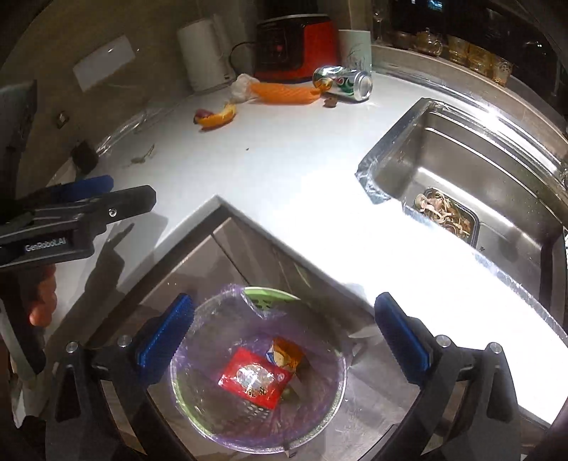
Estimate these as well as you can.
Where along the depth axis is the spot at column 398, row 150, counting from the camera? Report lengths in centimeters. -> 27 centimeters.
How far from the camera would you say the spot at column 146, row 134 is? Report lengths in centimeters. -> 45 centimeters.
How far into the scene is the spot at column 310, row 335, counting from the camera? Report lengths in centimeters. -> 29 centimeters.
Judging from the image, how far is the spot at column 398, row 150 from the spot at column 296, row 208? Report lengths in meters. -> 0.20 meters.
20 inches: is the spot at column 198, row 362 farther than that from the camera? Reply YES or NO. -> NO.
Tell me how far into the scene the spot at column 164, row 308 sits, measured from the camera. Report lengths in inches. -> 11 inches.
